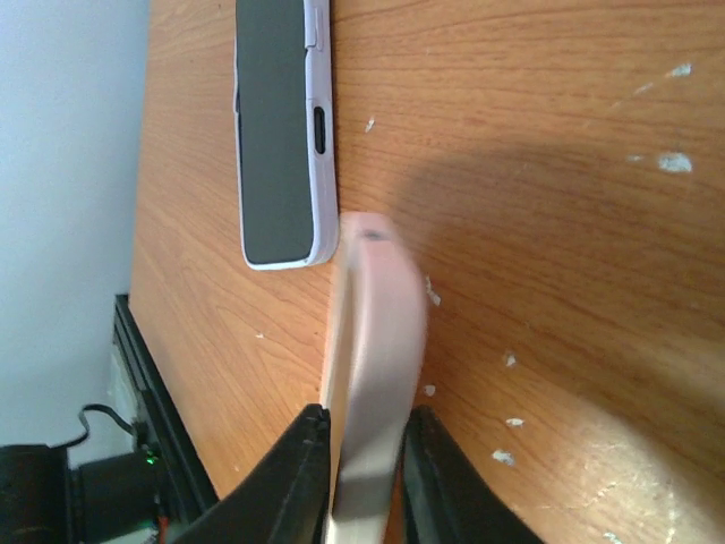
> Tell me the horizontal and vertical moves to align the end effector with the phone at x=274, y=126. Use metres. Roughly is fine.
0.04 m to the left, 0.04 m up
> Quick sanity check: is the pink case at x=374, y=340 closer than 0.01 m to the end effector tips?
nope
> Given the gripper's current pointing direction, how far ahead of the fingertips is the phone at x=274, y=126 (metres)? Roughly is fine.
roughly 0.14 m
